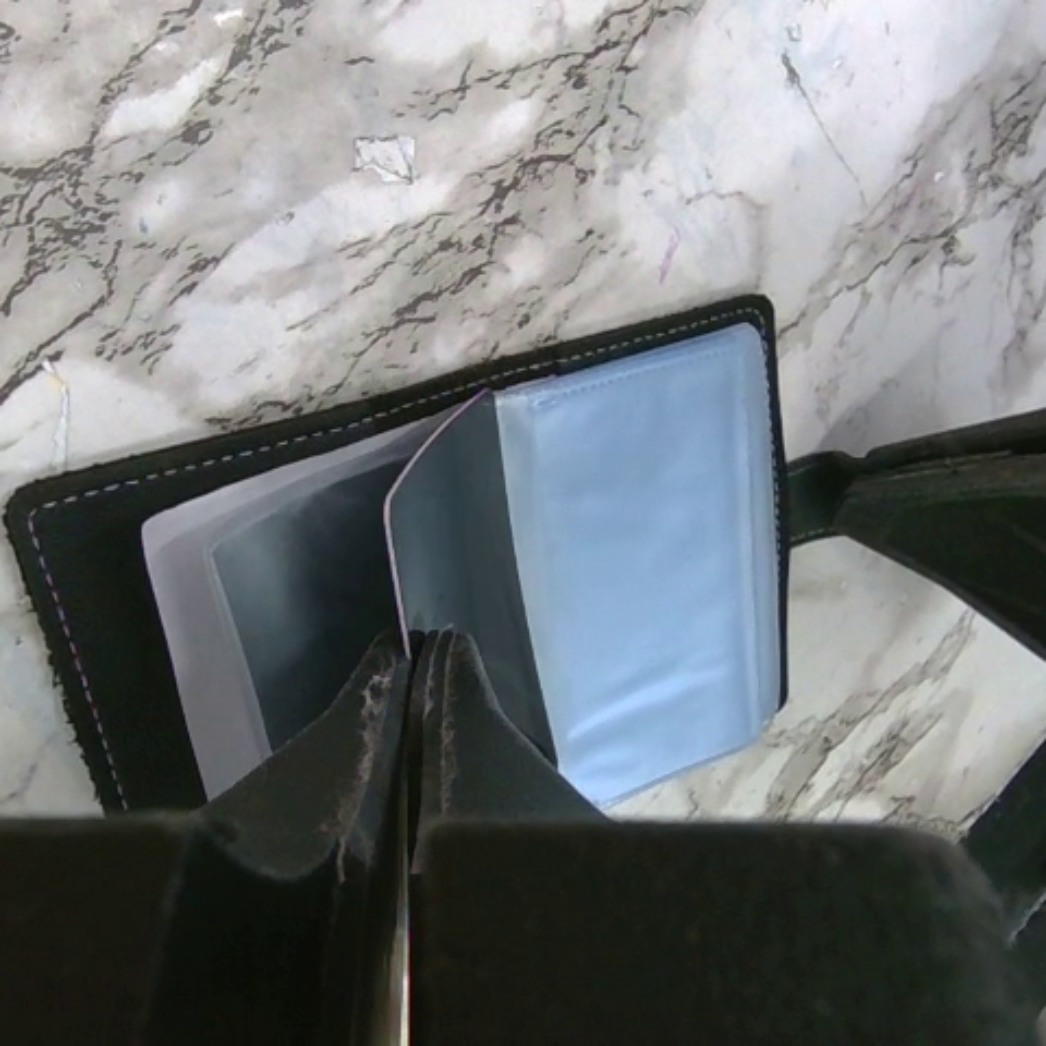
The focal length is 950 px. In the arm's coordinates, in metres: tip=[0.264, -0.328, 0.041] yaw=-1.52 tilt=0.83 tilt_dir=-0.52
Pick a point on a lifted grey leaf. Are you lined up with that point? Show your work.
Lifted grey leaf: pixel (445, 534)
Spot straight below the gripper: (355, 612)
Offset right in the picture ≈ 0.017 m
Offset up in the picture ≈ 0.013 m
Picture right, in the arm's axes = (cos(yaw), sin(yaw)) = (cos(-1.52), sin(-1.52)) = (0.051, -0.999)
Picture up, in the arm's axes = (-sin(yaw), cos(yaw)) = (0.999, 0.051)
Move = offset right · picture right + offset up · picture up = 0.017 · (0.051, -0.999) + 0.013 · (0.999, 0.051) = (0.014, -0.016) m
Goal = tip + move = (0.264, -0.328) + (0.014, -0.016) = (0.278, -0.344) m
Distance to move = √(0.014² + (-0.016)²) = 0.021 m
Lined up (within 0.02 m)? 0.021 ≥ 0.02, so no
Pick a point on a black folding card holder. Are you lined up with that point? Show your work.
Black folding card holder: pixel (83, 572)
Spot straight below the gripper: (355, 612)
Offset right in the picture ≈ -0.045 m
Offset up in the picture ≈ 0.013 m
Picture right, in the arm's axes = (cos(yaw), sin(yaw)) = (cos(-1.52), sin(-1.52)) = (0.051, -0.999)
Picture up, in the arm's axes = (-sin(yaw), cos(yaw)) = (0.999, 0.051)
Move = offset right · picture right + offset up · picture up = -0.045 · (0.051, -0.999) + 0.013 · (0.999, 0.051) = (0.011, 0.046) m
Goal = tip + move = (0.264, -0.328) + (0.011, 0.046) = (0.275, -0.282) m
Distance to move = √(0.011² + 0.046²) = 0.047 m
Lined up (within 0.02 m)? 0.047 ≥ 0.02, so no
